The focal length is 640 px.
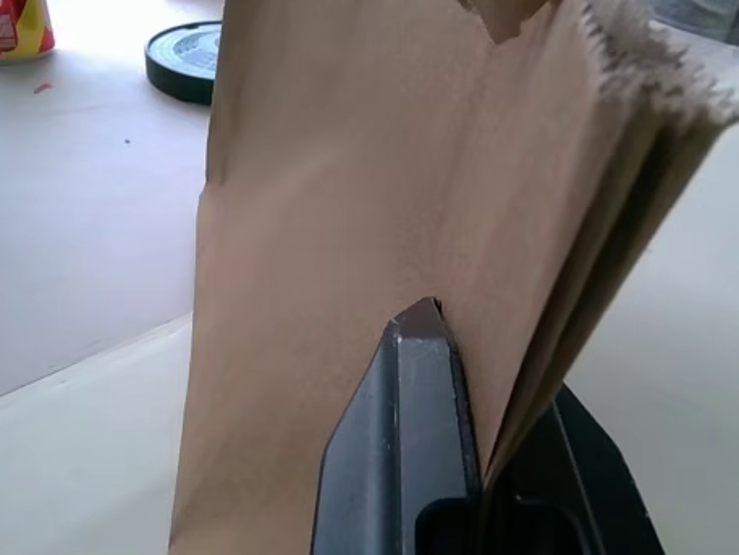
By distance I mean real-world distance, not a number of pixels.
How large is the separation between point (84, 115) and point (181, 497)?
0.25m

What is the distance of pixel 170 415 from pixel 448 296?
0.11 meters

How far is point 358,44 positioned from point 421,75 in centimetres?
3.9

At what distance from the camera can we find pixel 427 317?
8.4cm

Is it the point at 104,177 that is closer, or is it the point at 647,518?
the point at 647,518

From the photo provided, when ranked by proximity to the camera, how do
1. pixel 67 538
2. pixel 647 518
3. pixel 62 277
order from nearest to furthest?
pixel 647 518
pixel 67 538
pixel 62 277

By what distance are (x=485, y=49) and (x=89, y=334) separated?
0.526ft

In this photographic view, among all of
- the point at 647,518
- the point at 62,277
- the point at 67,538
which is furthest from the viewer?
the point at 62,277

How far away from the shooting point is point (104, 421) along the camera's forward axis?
17.3cm

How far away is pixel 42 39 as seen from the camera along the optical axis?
15.25 inches

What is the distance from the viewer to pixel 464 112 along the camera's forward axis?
0.10m

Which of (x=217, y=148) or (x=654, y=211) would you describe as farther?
(x=217, y=148)

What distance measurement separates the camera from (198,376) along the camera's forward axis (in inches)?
7.18

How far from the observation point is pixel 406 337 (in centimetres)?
7.8

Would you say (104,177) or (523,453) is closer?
(523,453)

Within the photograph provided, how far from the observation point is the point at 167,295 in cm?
21.9

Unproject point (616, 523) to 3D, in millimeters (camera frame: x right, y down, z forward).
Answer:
(23, 23, 59)

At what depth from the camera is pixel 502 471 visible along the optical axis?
2.51 inches

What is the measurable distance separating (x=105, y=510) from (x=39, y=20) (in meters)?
0.34

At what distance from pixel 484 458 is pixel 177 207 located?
0.736 feet

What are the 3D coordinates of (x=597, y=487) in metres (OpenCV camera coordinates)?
(0.023, 0.021, 0.062)

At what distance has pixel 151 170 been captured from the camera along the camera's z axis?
29.1 centimetres

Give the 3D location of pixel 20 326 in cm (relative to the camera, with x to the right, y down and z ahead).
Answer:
(-10.9, 1.5, 20.2)
